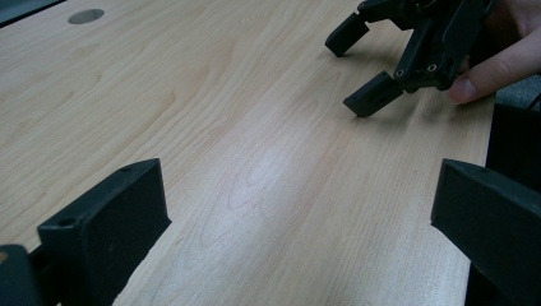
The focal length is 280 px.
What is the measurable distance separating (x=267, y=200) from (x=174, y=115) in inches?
4.89

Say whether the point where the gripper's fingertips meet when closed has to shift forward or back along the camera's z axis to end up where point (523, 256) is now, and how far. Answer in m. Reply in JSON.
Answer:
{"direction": "back", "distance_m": 0.051}

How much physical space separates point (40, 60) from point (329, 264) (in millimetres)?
393

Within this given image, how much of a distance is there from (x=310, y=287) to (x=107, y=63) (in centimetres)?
31.8

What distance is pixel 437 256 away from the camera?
155mm

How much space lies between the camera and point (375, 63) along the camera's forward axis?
0.924 ft

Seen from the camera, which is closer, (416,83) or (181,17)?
(416,83)

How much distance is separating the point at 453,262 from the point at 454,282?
0.037ft

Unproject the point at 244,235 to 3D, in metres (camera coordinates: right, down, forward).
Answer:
(-0.016, 0.051, 0.172)

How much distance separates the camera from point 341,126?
0.743 feet

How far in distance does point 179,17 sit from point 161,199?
36.9 cm

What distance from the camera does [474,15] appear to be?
18.5 cm

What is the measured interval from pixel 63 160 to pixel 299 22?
11.65 inches

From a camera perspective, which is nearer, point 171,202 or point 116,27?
point 171,202

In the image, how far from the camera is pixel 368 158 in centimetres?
20.3

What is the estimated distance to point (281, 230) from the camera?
0.172 metres

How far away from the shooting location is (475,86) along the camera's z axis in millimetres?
200

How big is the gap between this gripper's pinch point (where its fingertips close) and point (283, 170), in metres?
0.088

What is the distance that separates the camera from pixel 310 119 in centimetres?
23.5

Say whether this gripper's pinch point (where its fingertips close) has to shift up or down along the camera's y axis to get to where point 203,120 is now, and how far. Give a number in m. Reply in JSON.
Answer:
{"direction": "up", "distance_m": 0.036}

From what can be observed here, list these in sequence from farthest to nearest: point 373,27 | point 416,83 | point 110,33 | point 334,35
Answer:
point 110,33 → point 373,27 → point 334,35 → point 416,83

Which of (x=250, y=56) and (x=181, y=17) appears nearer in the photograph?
(x=250, y=56)

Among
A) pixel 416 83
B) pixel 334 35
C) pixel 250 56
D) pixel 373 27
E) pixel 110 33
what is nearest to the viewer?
pixel 416 83

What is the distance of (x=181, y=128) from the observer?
0.779 feet

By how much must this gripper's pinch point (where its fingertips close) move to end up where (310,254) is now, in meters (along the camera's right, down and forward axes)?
(0.014, 0.051, 0.048)

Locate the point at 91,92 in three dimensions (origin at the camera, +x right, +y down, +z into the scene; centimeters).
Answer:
(-18.3, -6.2, 28.0)

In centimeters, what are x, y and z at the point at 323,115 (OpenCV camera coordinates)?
(4.5, -3.2, 23.7)
